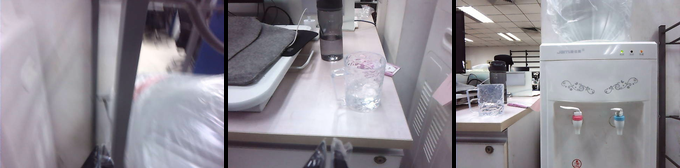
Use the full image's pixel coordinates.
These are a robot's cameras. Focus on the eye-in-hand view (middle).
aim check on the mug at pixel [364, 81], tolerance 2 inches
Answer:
no
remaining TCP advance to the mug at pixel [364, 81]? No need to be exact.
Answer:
I'd say 0.19 meters.
